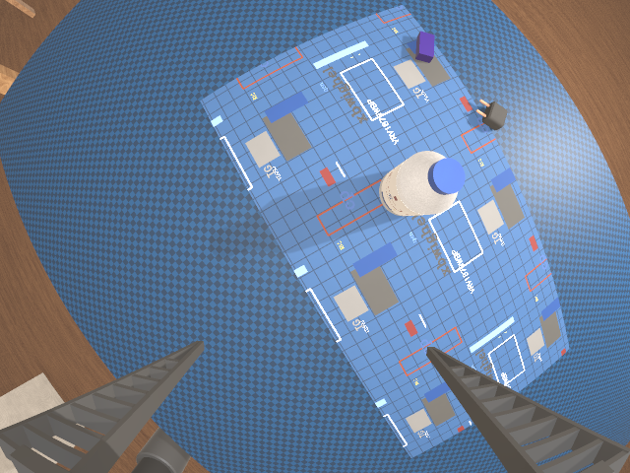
Let me know the depth of the bottle. A rough figure will do.
25 cm

I need to know whether the block is less than 80 cm from the hand's fingertips. Reply YES or NO.
YES

Please tell me the depth of the plug as seen from the camera. A rough figure will do.
35 cm

What is the vertical displacement of the plug from the gripper axis in the end effector's frame? A rough figure will do.
up 20 cm

what's the forward distance to the point at (209, 247) from the fingertips along the tool axis
A rough figure will do.
26 cm

For the fingertips to meet the point at (433, 70), what sideways, vertical and forward/back shift is required? A rough figure will do.
right 17 cm, up 27 cm, forward 26 cm

